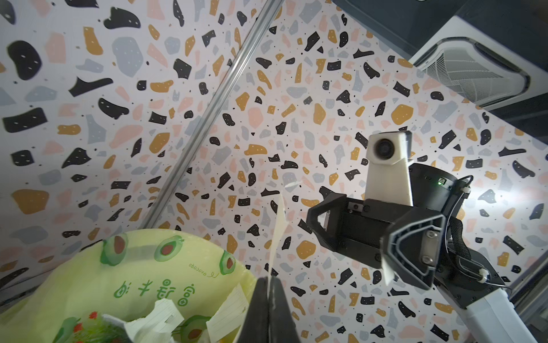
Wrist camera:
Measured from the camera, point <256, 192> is 62.9 centimeters away.
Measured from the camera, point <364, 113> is 58.5 centimeters away.
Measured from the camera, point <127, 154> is 45.1 centimeters away.
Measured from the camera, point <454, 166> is 56.1 centimeters away.
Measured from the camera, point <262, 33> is 57.9 centimeters away.
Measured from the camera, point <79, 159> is 36.0 centimeters away.
